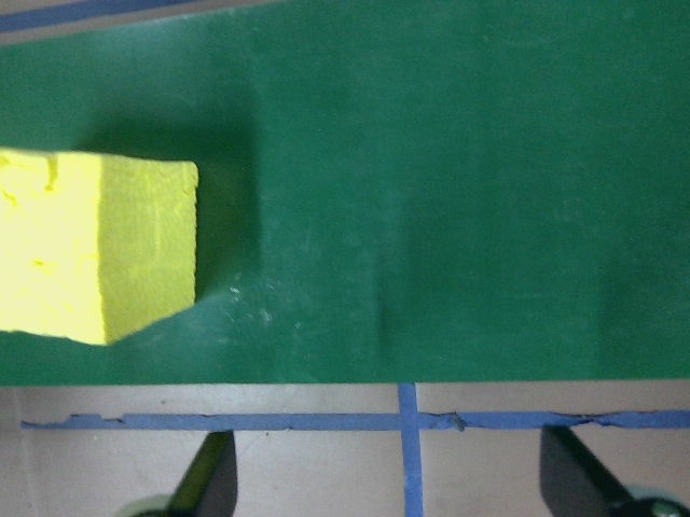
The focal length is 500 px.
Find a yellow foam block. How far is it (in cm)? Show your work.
Pixel: (99, 226)
Opposite edges: (93, 342), (99, 155)
Apparent size = sqrt((99 - 93)**2 + (342 - 155)**2) = 187 px
Actual size ~ 6.1 cm
Distance = focal length * actual size / apparent size = 500 * 6.1 / 187 = 16.3 cm
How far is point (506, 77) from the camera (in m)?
0.182
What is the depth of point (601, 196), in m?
0.181
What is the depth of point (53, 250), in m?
0.163
